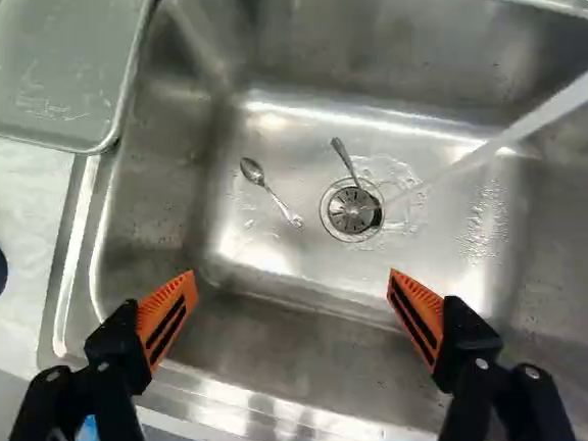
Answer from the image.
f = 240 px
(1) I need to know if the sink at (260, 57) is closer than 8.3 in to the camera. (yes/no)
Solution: No.
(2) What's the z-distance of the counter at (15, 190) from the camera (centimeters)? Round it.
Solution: The counter at (15, 190) sits about 25 cm away.
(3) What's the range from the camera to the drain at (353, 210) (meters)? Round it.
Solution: The depth is 0.43 m.
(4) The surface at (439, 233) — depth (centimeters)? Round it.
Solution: I'd say 41 cm.
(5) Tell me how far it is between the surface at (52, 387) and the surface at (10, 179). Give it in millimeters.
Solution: About 287 mm.
